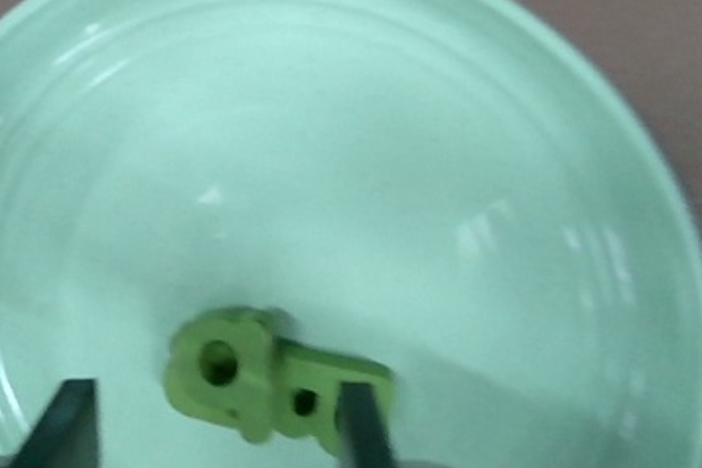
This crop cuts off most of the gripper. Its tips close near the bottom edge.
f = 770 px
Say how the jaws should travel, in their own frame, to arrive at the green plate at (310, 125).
The fingertips will meet the green plate at (310, 125) after a gripper-frame move of 2.2 centimetres to the right, 6.8 centimetres up and 3.2 centimetres forward.
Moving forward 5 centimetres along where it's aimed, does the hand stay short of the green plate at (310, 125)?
No
